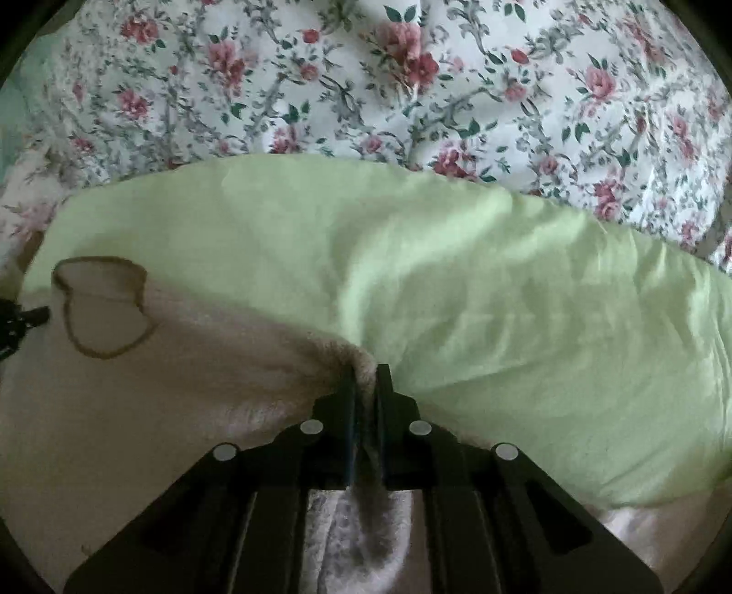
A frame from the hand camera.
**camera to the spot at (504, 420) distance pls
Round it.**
4 in

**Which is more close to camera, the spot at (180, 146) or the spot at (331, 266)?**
the spot at (331, 266)

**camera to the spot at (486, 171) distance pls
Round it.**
7 in

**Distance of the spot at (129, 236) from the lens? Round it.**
7 in

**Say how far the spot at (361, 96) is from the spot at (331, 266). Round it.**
5 in

